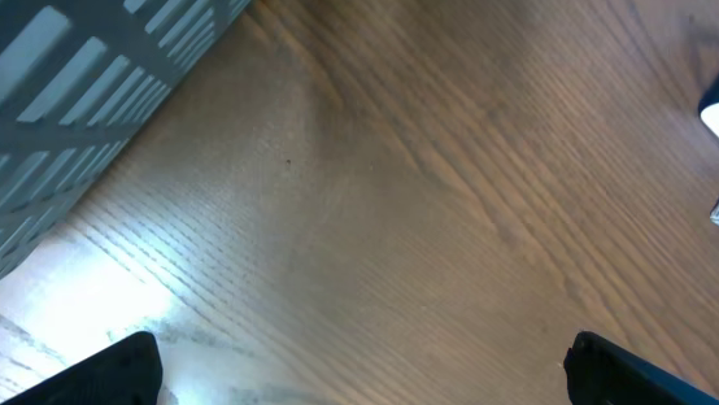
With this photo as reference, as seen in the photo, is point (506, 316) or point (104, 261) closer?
point (104, 261)

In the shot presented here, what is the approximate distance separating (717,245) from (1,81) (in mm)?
530

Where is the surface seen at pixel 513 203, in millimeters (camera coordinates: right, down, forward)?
(126, 1, 344)

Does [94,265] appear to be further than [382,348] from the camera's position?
No

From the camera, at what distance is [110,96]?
6.60 inches

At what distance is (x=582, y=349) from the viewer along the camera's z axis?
8.5 centimetres

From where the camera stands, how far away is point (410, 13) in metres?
0.306

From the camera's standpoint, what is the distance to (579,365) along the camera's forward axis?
8.5cm

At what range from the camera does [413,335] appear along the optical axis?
337mm

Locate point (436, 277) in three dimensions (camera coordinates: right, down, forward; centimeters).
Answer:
(6.2, 6.0, 33.5)

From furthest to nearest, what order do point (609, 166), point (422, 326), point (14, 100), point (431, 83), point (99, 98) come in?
point (609, 166) > point (422, 326) > point (431, 83) > point (99, 98) > point (14, 100)

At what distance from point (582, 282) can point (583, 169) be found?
10.0 cm

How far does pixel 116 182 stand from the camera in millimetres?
274

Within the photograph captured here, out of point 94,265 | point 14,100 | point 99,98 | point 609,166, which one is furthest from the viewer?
point 609,166

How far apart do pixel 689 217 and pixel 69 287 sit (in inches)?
20.29

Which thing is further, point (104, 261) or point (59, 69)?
point (104, 261)

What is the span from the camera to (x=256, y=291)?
0.996 feet

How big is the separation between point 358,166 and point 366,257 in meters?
0.069

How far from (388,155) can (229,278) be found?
14.6 cm

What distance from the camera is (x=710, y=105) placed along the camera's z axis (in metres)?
0.363

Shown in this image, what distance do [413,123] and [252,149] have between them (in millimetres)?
119

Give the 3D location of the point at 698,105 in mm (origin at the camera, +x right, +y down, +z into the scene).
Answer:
(306, -87, 377)

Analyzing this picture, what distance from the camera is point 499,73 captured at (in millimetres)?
328
